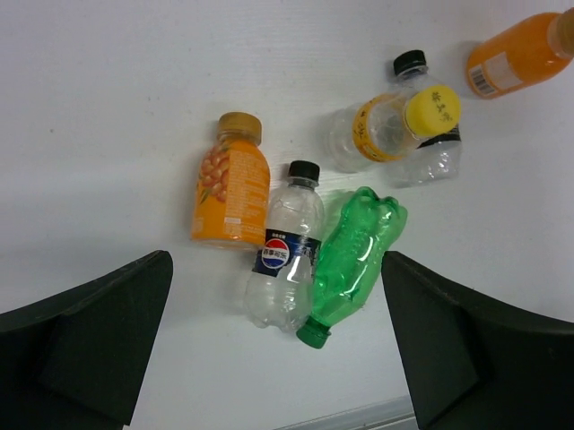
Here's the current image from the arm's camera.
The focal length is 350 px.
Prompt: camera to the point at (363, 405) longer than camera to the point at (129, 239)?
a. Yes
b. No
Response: a.

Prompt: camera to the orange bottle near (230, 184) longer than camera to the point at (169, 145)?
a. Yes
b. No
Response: b.

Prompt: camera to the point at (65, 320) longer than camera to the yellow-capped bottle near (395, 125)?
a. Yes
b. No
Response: b.

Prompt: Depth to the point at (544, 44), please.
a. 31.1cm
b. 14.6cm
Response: a.

